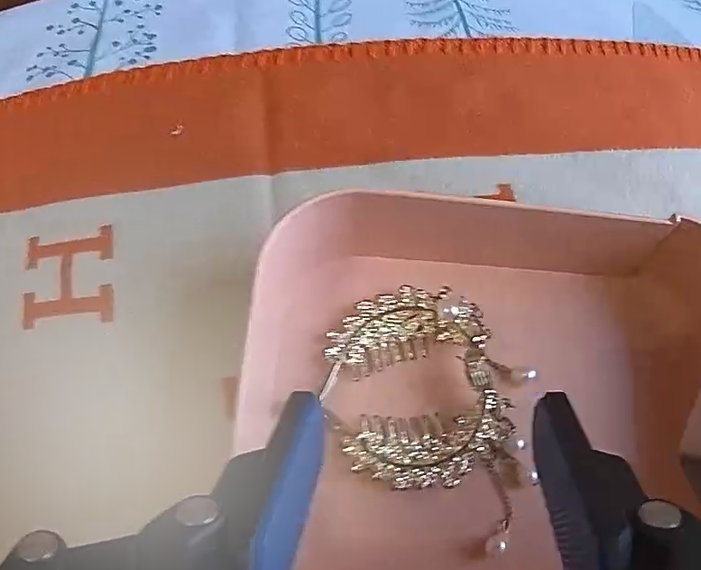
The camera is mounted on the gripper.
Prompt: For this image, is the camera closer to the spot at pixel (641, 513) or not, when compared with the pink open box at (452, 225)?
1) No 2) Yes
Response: 2

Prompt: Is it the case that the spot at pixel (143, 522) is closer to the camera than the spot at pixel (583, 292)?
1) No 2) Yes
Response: 2

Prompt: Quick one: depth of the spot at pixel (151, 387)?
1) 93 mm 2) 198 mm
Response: 2

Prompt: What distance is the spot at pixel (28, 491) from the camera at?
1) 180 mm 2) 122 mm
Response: 1

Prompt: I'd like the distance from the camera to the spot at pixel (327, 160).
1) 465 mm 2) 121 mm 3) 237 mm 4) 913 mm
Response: 3

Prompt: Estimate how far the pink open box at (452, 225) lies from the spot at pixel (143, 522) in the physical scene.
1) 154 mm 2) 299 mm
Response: 1

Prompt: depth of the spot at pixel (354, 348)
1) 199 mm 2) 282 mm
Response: 1

